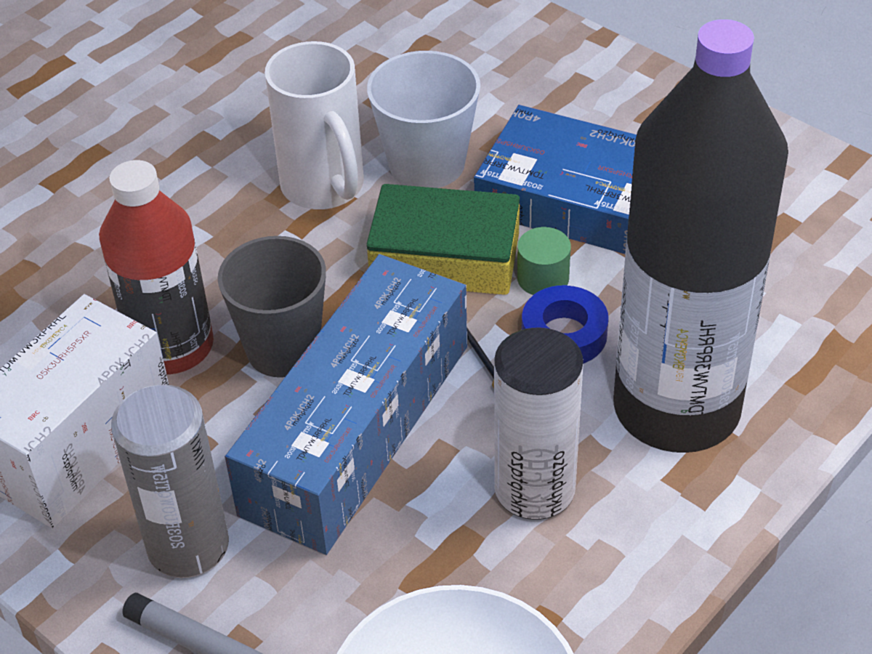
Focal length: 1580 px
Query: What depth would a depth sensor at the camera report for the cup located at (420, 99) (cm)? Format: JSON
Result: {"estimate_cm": 125.6}
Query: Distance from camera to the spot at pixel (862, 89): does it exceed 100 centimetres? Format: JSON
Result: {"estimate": true}
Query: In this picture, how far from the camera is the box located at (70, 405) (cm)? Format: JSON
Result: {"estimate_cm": 99.9}
